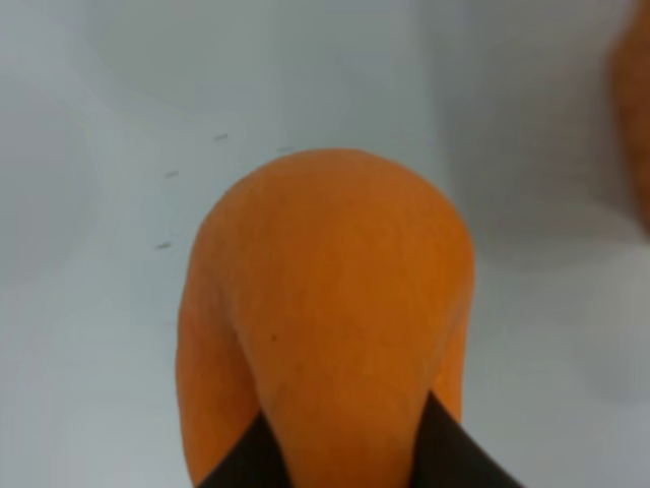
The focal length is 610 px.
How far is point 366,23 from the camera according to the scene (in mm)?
300

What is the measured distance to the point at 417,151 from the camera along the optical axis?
30.2 centimetres

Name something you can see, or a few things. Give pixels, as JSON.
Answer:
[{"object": "orange", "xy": [326, 315]}]

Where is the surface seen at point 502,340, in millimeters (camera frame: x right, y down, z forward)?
(85, 45, 305)

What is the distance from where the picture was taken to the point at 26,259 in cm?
29.8

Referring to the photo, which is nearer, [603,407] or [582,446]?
[582,446]

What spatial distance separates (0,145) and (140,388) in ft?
0.793

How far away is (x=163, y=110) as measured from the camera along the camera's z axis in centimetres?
29.9

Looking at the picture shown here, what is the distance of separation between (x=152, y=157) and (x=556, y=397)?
0.798 feet

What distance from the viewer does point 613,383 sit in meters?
0.307

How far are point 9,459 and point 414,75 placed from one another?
0.269 m

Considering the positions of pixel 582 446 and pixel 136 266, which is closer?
pixel 582 446

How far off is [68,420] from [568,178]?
26.9cm

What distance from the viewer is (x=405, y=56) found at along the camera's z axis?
301 mm

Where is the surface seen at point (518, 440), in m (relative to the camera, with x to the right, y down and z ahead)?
(0.035, 0.036, 0.116)

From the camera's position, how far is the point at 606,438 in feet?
0.290

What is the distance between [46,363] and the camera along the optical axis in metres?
0.299
